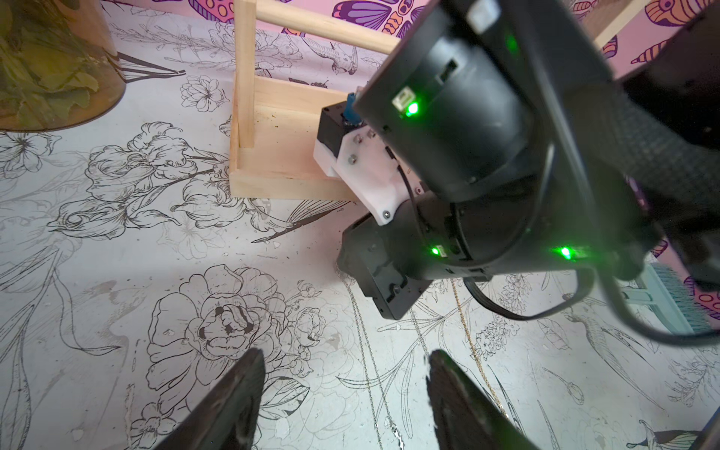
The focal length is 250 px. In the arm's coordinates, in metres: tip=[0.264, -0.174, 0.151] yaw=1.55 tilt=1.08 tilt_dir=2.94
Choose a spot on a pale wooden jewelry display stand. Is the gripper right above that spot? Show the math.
Pale wooden jewelry display stand: pixel (279, 155)
Spot straight below the gripper: (293, 383)
Offset right in the image: about -0.045 m
Offset up in the image: about 0.226 m
Image right, in the arm's axes = (cos(yaw), sin(yaw)) = (cos(1.55), sin(1.55)) = (0.021, 1.000)
Image up, in the arm's axes = (-sin(yaw), cos(yaw)) = (-1.000, 0.021)
Move = offset right * image right + offset up * image up = -0.045 * (0.021, 1.000) + 0.226 * (-1.000, 0.021) = (-0.227, -0.040) m
New position = tip + move = (0.264, -0.174) + (-0.227, -0.040) = (0.037, -0.214) m
Distance to move = sqrt((-0.227)^2 + (-0.040)^2) = 0.230 m
Lined up (within 0.02 m)? 0.230 >= 0.02, so no
